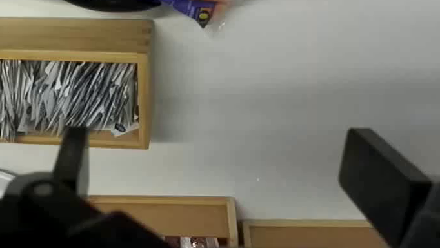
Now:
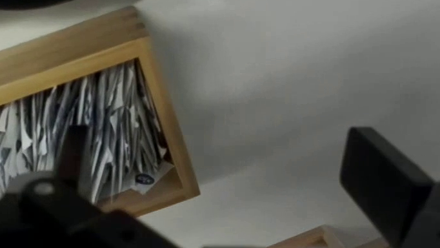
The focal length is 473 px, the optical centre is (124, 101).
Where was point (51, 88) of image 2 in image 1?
[82, 62]
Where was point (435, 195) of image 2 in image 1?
on the gripper
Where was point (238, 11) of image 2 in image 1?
[219, 46]
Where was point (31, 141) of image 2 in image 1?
[61, 86]
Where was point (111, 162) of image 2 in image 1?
[102, 113]
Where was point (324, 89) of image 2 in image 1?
[260, 113]
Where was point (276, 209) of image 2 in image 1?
[204, 175]
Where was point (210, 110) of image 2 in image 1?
[180, 99]
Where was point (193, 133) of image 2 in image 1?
[166, 109]
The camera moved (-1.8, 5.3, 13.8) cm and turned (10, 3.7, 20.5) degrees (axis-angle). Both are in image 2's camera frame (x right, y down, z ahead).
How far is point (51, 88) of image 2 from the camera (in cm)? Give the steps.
In image 1: (82, 62)
Lens distortion: small
Corrected for the turn = (82, 62) rotated by (-10, -3.7, -20.5) degrees = (55, 166)
Shift in y = 166 − 88 = 78 px
Pixels from centre = 166 − 101 = 65 px
Depth = (focal length × move down − pixels from centre × move ahead) ÷ shift = (473 × 5.3 − 65 × 13.8) ÷ 78 = (2506.9 − 897) ÷ 78 = 1609.9 ÷ 78 = 20.6 cm
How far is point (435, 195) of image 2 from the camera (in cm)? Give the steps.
In image 1: it moves with the camera, so can't triangulate
Depth by eye ≈ 11.3 cm
